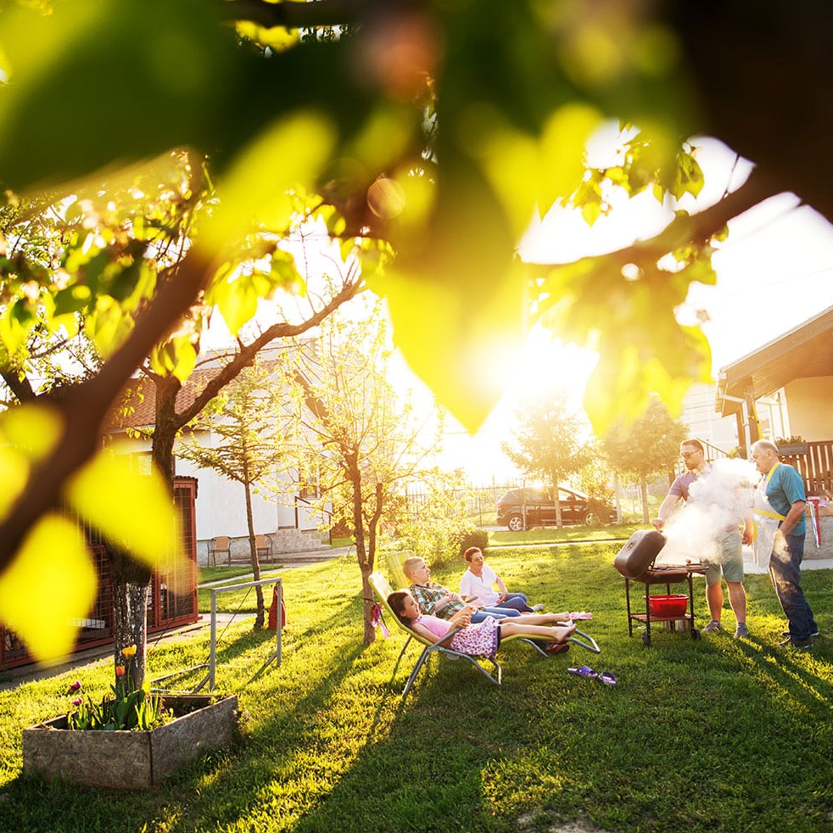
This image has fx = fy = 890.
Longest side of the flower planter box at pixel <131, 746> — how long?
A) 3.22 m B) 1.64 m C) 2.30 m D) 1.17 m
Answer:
D
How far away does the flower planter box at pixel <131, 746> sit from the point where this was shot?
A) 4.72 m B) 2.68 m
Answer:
A
